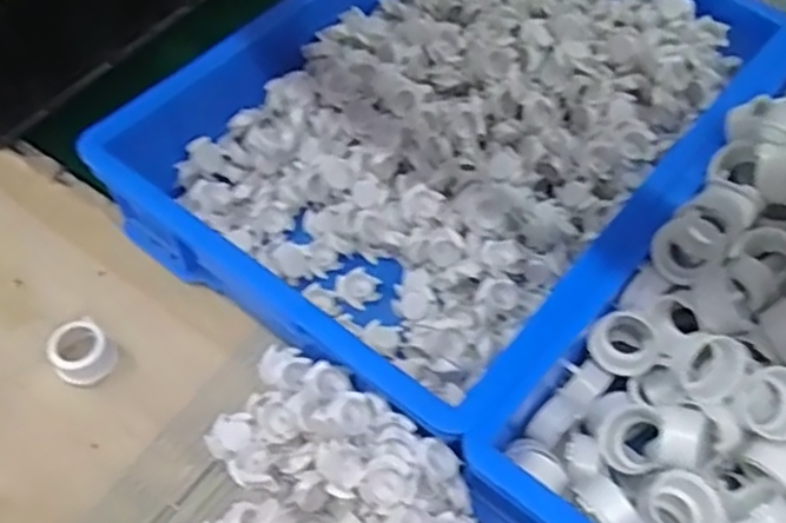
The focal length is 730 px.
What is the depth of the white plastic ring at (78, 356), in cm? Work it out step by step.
Endpoints: (58, 327), (103, 380)
True size ≈ 6.2 cm
Apparent size = √((103 - 58)² + (380 - 327)²) = 70 px
Distance from the camera = focal length × true size / apparent size = 730 × 6.2 / 70 = 64.7 cm
